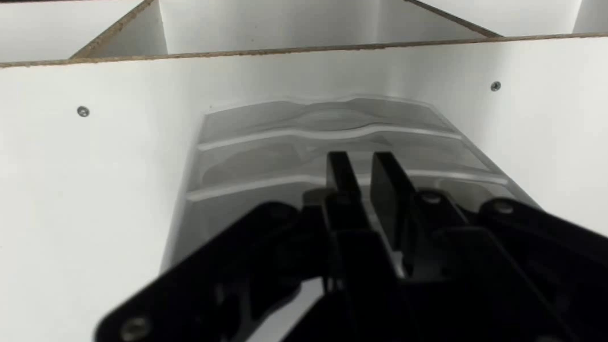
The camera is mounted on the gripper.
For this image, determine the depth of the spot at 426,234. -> 111 millimeters
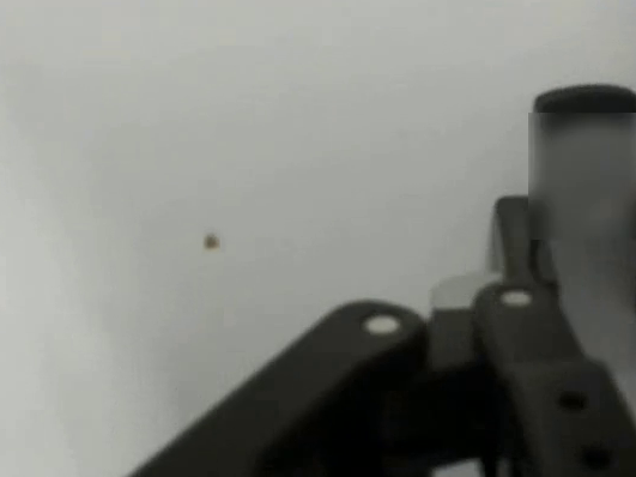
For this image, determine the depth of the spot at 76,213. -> 184 millimeters
